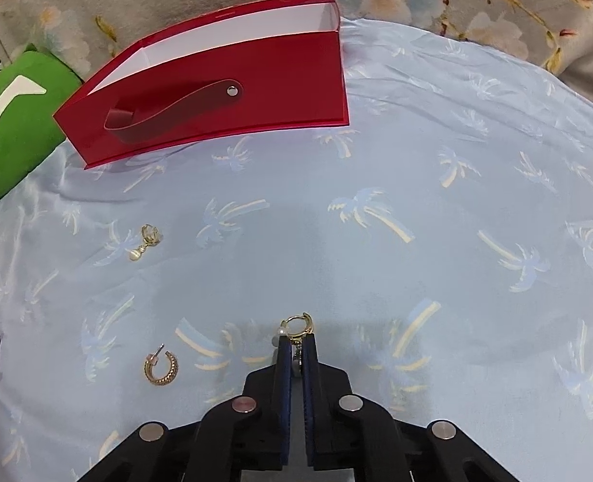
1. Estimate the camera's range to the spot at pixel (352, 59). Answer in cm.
I'd say 34.3 centimetres.
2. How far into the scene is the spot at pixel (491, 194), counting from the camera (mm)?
Looks like 181 millimetres.
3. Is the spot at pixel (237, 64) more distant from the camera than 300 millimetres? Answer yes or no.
no
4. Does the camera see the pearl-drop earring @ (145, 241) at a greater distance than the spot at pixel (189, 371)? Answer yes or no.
yes
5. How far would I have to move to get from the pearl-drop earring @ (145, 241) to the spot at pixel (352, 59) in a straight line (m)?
Approximately 0.339 metres.
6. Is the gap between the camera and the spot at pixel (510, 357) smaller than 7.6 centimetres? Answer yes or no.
no
